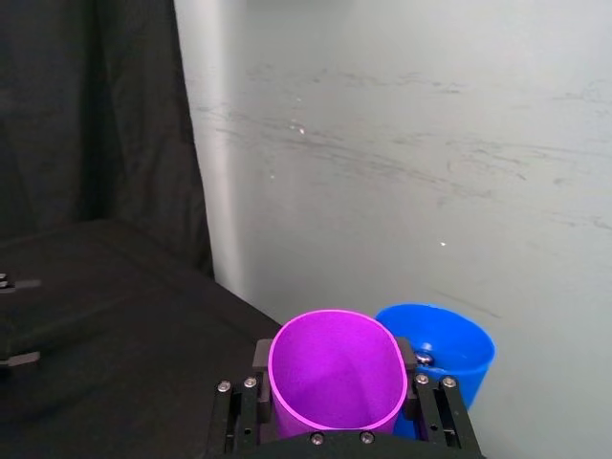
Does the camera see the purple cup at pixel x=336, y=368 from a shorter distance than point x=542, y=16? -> yes
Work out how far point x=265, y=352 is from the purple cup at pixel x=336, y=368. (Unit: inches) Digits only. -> 1.4
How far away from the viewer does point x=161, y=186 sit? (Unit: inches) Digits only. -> 34.1
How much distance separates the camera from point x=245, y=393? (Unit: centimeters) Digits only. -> 13.7
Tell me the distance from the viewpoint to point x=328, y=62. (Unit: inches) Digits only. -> 26.1
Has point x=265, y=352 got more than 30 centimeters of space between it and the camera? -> no
